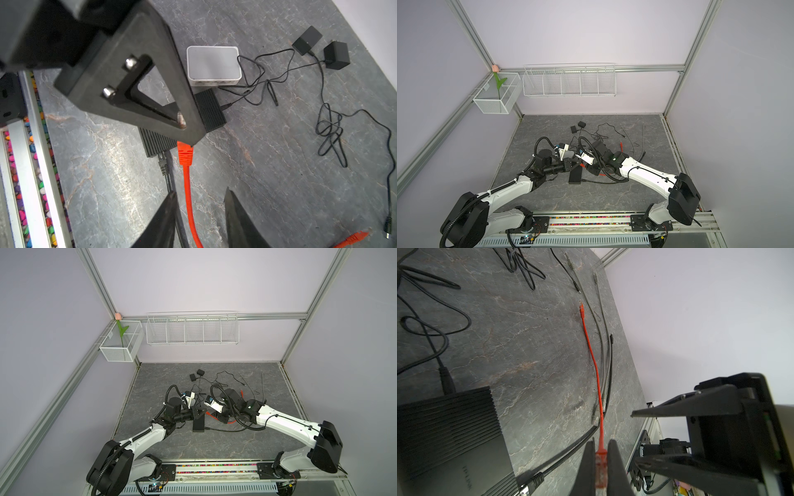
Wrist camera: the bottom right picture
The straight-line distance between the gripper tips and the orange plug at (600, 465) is 0.4 in.
